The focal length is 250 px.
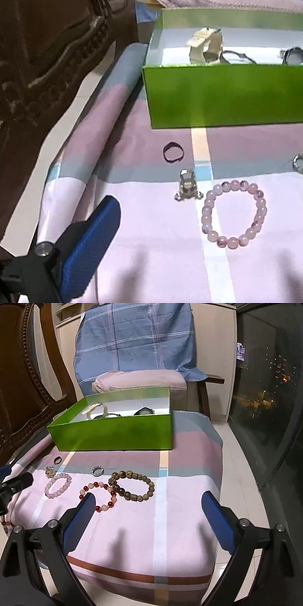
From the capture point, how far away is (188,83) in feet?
0.716

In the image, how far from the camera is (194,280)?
0.154m

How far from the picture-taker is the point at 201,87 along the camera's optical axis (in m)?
0.220

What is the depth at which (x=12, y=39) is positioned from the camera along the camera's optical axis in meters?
0.136

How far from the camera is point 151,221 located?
0.625 ft

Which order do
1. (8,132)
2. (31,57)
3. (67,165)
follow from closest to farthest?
(8,132)
(31,57)
(67,165)

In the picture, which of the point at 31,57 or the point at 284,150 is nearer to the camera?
the point at 31,57

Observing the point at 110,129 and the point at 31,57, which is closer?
the point at 31,57

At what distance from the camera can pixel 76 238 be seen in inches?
3.42

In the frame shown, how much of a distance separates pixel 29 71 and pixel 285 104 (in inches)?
9.16

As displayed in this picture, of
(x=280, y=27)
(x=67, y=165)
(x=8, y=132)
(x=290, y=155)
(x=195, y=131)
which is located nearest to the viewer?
(x=8, y=132)

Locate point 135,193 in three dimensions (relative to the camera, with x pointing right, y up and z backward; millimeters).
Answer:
(-14, -35, -210)

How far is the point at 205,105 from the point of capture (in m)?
0.234

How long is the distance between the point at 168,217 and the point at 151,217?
0.013 m

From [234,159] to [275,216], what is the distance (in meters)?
0.067

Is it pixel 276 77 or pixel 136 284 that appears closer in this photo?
pixel 136 284

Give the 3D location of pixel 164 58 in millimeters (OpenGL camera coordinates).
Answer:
(15, 141, -370)

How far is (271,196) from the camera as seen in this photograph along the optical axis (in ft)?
0.618

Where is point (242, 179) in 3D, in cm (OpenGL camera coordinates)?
(7.7, -2.5, -20.5)

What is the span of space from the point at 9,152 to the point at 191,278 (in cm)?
14.0

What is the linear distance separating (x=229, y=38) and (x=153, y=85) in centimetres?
22.3

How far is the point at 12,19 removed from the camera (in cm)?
13.3

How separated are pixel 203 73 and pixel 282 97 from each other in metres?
0.084
